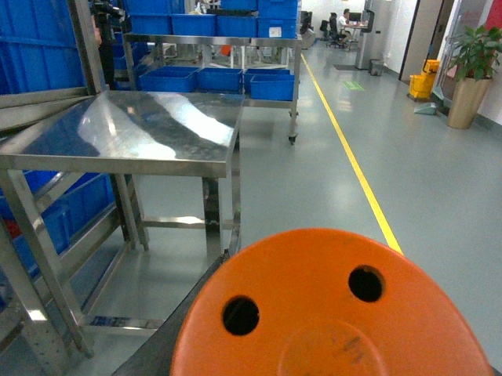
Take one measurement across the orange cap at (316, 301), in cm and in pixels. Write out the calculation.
True span ~ 5.7 cm
Edges: (194, 301), (452, 301)
Span in pixels = 452 - 194 = 258 px
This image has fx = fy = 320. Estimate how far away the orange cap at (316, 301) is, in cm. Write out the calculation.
Distance from the camera = focal length * true span / span in pixels = 320 * 5.7 / 258 = 7.1 cm
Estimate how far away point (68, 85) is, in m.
1.135
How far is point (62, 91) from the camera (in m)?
1.065
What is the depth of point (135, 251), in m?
1.613
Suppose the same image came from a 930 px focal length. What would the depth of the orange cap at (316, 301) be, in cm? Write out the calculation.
Distance from the camera = focal length * true span / span in pixels = 930 * 5.7 / 258 = 20.5 cm
